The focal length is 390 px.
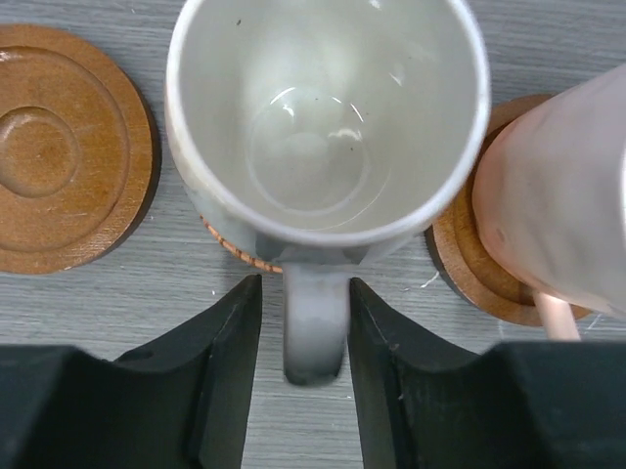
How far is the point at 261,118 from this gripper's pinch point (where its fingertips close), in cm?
7.0

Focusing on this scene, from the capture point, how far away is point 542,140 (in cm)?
12.4

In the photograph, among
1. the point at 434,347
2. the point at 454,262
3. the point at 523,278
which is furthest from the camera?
the point at 454,262

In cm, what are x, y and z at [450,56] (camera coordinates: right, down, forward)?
(3.8, -4.9, 10.3)

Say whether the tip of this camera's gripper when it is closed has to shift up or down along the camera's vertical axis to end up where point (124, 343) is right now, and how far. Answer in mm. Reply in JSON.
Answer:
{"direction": "down", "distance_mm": 33}

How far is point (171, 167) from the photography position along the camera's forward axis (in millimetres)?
181

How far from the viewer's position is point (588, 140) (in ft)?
0.339

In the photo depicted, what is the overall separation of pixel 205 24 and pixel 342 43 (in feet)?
0.170

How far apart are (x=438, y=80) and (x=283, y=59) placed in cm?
5.7

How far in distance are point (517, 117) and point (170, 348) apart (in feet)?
0.573

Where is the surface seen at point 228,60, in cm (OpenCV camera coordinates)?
(-2.4, -5.5, 11.7)

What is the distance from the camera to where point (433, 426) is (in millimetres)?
55

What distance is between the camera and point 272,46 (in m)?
0.129

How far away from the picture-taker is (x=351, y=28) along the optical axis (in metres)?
0.122

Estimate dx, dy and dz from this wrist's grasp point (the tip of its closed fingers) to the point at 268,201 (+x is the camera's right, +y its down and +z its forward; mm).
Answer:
(-15, -34, 20)

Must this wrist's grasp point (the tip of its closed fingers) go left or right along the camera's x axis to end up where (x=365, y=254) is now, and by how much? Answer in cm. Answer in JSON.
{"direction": "right", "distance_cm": 1.8}

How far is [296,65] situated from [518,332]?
0.167 m

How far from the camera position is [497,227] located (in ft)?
0.487

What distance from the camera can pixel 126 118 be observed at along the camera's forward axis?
16.9 cm

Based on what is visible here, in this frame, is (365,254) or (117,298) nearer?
(365,254)

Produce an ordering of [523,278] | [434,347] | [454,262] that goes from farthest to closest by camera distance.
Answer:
[454,262] → [523,278] → [434,347]

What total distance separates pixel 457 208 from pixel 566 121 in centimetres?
6.5

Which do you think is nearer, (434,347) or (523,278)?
(434,347)

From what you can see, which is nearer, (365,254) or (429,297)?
(365,254)

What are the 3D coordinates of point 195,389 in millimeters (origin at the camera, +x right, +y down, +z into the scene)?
(-19, 25, 63)

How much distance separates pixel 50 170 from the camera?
174 millimetres
